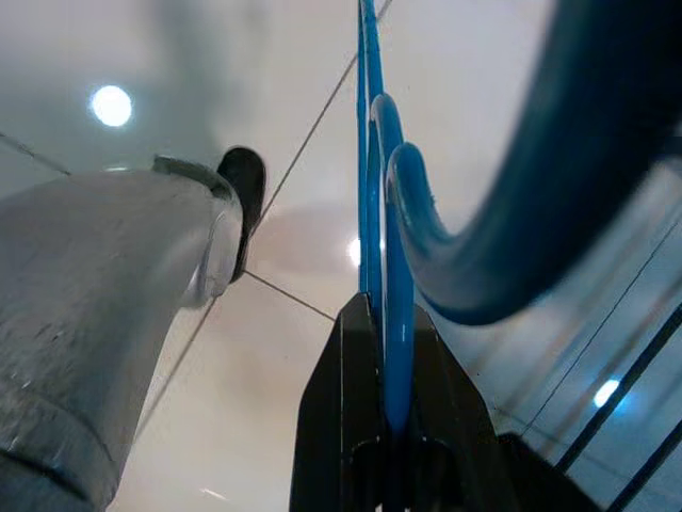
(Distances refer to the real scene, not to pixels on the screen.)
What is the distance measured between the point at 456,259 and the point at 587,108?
0.04m

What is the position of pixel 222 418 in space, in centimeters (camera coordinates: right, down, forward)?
(-17.5, 24.7, 63.5)

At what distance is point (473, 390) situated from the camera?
7.1 centimetres

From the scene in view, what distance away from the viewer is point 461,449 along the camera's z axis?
6.1 centimetres

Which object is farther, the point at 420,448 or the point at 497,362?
the point at 497,362

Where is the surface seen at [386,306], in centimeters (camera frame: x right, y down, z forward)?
(0.7, 0.9, 6.9)

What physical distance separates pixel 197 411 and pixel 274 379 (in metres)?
0.12

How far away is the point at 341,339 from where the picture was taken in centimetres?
8.0

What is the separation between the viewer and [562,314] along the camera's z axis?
678mm

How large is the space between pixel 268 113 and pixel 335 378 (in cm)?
54.1

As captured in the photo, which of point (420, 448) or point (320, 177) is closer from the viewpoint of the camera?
point (420, 448)

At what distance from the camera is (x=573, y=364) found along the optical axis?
691 millimetres

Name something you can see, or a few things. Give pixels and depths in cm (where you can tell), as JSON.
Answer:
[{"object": "silver leg", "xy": [96, 310]}, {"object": "glossy tiled floor", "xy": [245, 96], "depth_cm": 55.8}, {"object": "blue hanger", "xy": [375, 256]}]

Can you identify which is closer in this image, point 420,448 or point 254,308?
point 420,448

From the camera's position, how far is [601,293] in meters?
0.68

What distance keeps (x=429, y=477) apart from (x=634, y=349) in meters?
0.80

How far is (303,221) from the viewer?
1.990 ft

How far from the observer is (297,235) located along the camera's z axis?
1.995 ft
